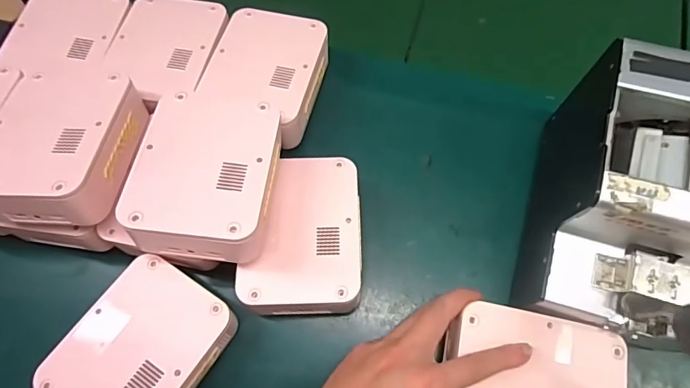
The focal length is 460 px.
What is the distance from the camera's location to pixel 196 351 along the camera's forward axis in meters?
0.351

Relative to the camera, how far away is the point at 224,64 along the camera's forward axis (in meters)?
0.425

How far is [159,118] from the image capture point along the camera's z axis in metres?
0.360

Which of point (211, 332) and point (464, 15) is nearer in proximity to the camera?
point (211, 332)

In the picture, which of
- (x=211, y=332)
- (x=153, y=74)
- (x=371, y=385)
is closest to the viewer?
(x=371, y=385)

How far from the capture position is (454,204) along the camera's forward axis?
0.433 meters

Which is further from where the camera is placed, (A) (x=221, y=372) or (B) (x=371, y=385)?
(A) (x=221, y=372)

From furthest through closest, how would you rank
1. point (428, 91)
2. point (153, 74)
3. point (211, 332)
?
point (428, 91) → point (153, 74) → point (211, 332)

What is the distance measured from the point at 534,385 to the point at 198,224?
0.267 meters

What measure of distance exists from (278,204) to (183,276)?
0.097 m

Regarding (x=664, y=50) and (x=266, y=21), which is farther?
(x=266, y=21)

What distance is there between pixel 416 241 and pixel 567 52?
256 millimetres

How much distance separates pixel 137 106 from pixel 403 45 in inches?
11.03

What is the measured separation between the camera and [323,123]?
1.479ft

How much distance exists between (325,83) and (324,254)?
194mm

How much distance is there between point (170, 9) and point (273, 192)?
22.9 cm

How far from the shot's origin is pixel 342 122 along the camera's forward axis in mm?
454

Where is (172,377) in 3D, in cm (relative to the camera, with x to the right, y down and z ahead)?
(-13.0, 13.8, 34.3)

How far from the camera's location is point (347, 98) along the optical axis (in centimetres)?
46.4

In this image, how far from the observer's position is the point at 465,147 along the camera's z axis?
17.67 inches

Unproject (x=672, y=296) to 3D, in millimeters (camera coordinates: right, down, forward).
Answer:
(215, 67, 299)

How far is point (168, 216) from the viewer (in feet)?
1.036

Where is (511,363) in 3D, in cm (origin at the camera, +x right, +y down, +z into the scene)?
(11.7, 11.8, 31.9)
